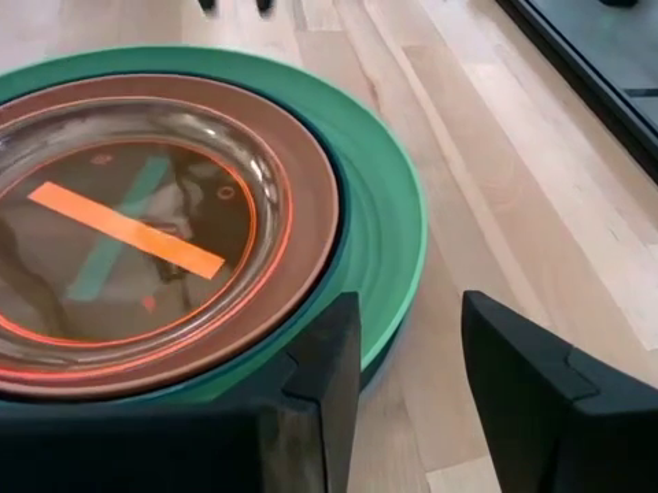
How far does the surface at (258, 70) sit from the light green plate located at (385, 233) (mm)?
about 143mm
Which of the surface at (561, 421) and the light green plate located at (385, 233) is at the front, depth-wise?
the surface at (561, 421)
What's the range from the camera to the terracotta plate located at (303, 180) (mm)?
about 234mm
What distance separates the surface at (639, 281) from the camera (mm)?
about 254mm
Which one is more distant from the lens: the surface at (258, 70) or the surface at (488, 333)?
the surface at (258, 70)
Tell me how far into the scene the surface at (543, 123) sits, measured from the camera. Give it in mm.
about 349mm
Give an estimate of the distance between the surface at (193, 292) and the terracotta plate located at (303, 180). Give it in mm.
about 78mm
